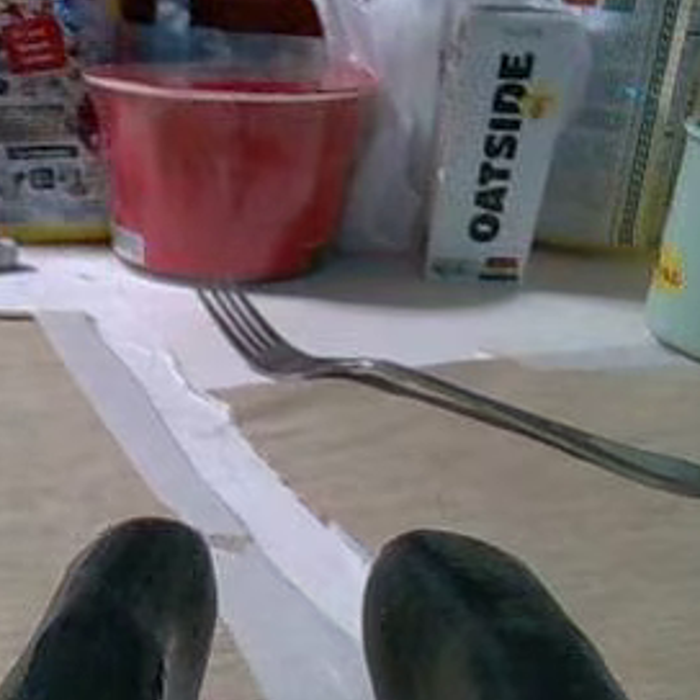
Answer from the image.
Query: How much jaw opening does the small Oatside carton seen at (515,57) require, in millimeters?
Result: The small Oatside carton seen at (515,57): about 51 mm.
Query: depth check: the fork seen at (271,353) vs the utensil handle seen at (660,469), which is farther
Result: The fork is the farther one.
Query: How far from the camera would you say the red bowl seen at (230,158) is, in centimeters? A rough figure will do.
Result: Roughly 44 cm.
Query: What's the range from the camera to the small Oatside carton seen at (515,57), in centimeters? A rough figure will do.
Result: Roughly 43 cm.
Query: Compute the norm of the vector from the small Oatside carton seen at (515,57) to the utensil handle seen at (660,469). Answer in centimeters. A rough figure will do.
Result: Approximately 21 cm.
